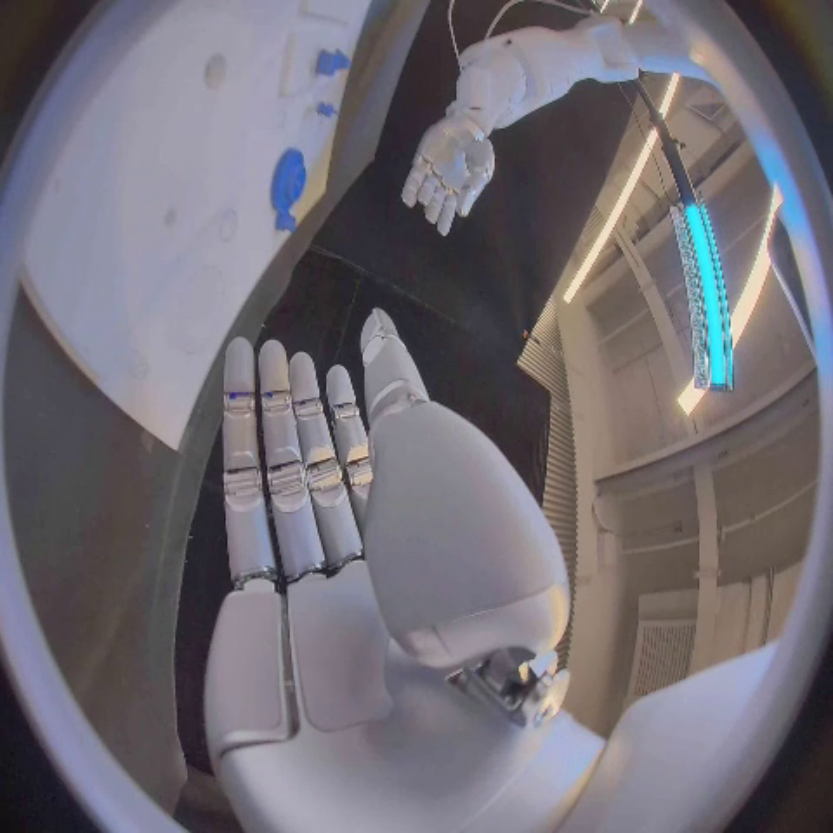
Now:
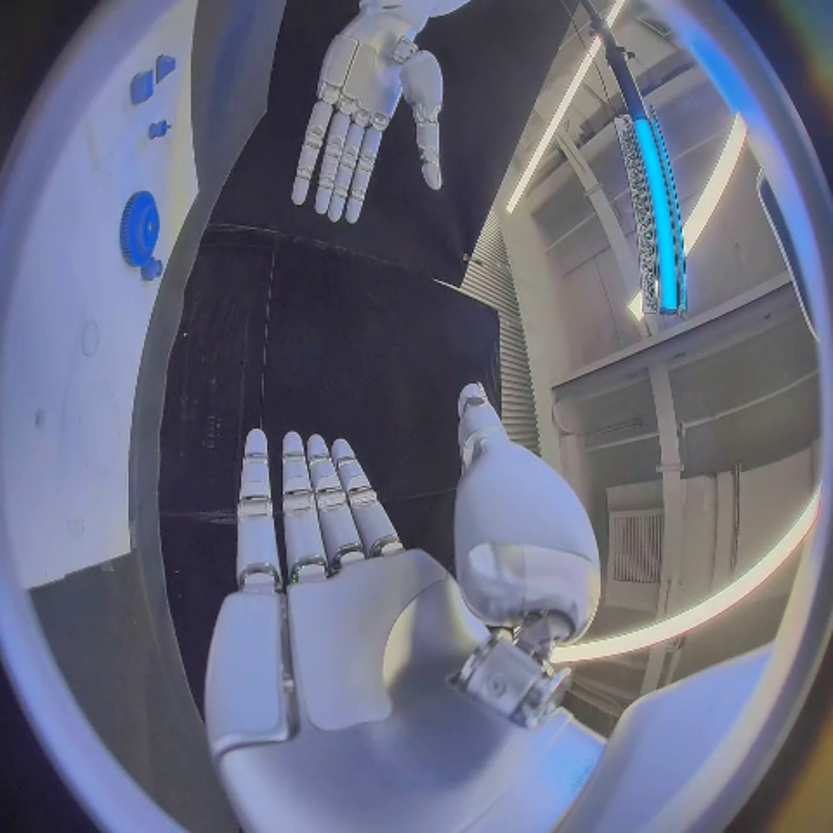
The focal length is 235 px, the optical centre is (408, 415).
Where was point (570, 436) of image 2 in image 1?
[608, 534]
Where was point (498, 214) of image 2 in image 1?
[556, 302]
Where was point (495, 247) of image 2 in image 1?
[551, 332]
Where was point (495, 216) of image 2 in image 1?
[553, 303]
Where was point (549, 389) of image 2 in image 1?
[592, 482]
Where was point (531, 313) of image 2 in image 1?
[581, 402]
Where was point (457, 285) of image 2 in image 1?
[514, 359]
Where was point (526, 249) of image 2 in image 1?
[580, 340]
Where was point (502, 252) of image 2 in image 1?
[557, 338]
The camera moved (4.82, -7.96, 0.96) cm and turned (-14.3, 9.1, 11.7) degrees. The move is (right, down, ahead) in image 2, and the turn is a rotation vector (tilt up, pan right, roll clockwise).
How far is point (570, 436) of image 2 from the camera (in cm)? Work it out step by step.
Same point in image 1: (608, 534)
Lens distortion: too large to triangulate
Depth by eye ≈ 155.9 cm
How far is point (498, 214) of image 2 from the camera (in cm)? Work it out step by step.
Same point in image 1: (556, 302)
Lens distortion: too large to triangulate
Depth by eye ≈ 171.4 cm
